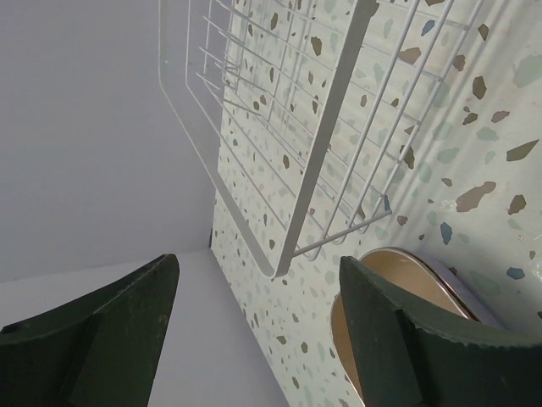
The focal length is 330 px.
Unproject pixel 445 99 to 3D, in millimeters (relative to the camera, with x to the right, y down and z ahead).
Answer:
(116, -73, 225)

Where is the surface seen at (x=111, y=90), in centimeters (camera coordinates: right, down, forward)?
(-26.9, -18.8, 53.3)

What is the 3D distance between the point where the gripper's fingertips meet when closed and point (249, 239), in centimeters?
11.9

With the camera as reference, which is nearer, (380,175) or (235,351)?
(380,175)

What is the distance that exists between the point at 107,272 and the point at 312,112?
1.895 ft

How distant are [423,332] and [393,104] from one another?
0.233 m

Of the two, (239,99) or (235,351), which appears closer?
(239,99)

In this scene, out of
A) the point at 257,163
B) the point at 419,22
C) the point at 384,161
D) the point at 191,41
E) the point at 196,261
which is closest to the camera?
the point at 419,22

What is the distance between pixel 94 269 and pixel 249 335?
1.183 feet

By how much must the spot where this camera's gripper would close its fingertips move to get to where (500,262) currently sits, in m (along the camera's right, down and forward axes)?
(0.149, 0.011, 0.057)

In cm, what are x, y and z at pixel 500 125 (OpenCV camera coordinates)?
(13.5, -4.9, 19.6)

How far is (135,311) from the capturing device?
100 millimetres

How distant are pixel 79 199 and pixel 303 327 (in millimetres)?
466

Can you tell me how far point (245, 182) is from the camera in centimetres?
55.0

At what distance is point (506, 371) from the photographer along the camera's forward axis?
0.048 m

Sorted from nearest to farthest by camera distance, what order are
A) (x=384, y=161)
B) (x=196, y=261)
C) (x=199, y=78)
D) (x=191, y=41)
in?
1. (x=384, y=161)
2. (x=191, y=41)
3. (x=199, y=78)
4. (x=196, y=261)

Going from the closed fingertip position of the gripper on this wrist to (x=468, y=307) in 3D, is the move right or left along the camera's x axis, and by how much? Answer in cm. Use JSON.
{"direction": "right", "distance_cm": 12.0}

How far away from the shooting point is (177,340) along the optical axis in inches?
23.64

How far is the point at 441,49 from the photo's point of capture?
0.730 ft

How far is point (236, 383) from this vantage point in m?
0.552

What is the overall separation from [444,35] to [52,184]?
24.13 inches

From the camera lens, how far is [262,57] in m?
0.444

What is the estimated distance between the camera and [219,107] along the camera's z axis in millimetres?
612

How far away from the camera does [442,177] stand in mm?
234

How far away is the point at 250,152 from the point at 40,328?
46.3 cm

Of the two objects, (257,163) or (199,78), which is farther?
(199,78)

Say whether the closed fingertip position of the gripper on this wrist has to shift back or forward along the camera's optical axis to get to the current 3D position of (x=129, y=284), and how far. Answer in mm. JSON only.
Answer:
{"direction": "back", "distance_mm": 45}
